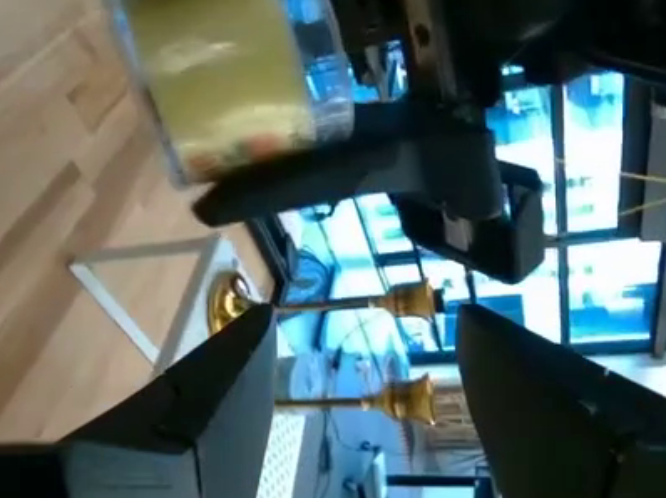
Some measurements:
Determine the left-right offset of the yellow candle jar from the fingertips. [cm] Tell me briefly.
=> Maybe 3.1 centimetres to the left.
Along the approach vector, what's the offset from the TCP to the yellow candle jar, in cm? Answer in a sentence.
=> It's 2.3 centimetres.
